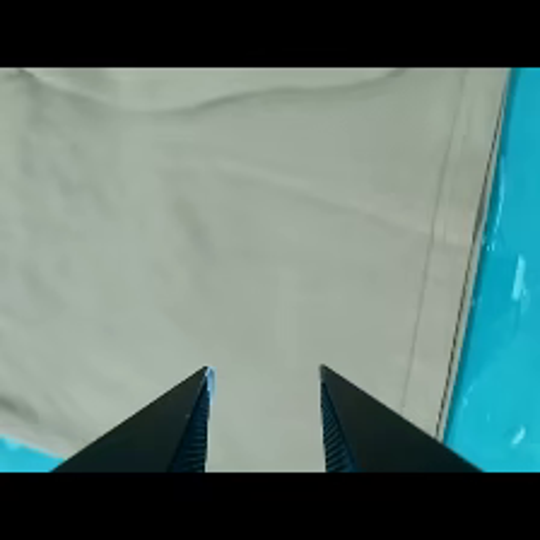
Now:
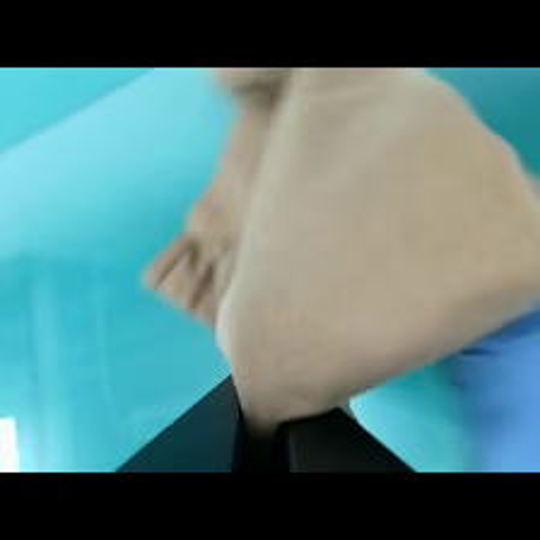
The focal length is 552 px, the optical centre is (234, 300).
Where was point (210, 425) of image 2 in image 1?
on the gripper
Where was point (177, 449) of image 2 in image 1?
on the gripper
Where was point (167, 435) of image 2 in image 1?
on the gripper
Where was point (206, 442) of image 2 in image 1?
on the gripper
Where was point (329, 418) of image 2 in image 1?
on the gripper
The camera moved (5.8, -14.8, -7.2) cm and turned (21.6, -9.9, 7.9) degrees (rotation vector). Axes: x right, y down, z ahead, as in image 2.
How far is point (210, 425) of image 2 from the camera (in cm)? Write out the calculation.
In image 1: it moves with the camera, so can't triangulate
Depth by eye ≈ 12.4 cm
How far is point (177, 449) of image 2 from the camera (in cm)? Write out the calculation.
In image 1: it moves with the camera, so can't triangulate
Depth by eye ≈ 11.3 cm
